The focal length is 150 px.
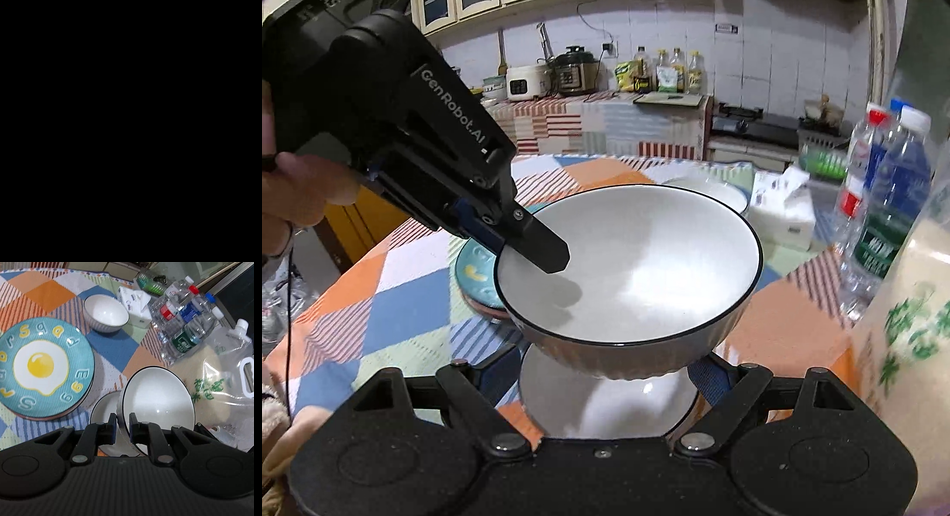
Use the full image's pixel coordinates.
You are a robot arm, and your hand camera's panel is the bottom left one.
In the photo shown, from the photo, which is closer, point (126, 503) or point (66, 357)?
point (126, 503)

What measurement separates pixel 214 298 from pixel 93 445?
1022 millimetres

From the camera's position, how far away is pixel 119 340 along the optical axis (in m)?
0.381

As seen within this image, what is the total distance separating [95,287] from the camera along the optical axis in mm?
415

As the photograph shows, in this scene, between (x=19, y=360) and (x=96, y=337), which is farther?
(x=96, y=337)

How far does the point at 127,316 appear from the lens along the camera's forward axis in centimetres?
34.5

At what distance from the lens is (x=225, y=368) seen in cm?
28.8

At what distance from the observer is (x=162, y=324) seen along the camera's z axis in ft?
1.485

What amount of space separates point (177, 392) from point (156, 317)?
1.206 feet

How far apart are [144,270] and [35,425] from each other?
607 mm

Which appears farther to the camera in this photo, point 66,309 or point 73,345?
point 66,309

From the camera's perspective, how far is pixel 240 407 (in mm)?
267

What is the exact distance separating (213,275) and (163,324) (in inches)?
24.03

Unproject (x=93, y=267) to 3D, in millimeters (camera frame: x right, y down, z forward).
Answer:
(-285, -1073, 929)

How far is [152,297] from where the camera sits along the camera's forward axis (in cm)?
47.0

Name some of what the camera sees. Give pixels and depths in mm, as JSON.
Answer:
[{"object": "checked tablecloth", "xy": [12, 297], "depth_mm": 250}, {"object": "teal fried-egg plate", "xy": [41, 367], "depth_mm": 233}, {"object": "tissue pack", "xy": [135, 305], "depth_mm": 385}]

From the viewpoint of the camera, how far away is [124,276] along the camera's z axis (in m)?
1.122

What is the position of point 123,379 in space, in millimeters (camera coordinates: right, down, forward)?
(-8, -23, 345)
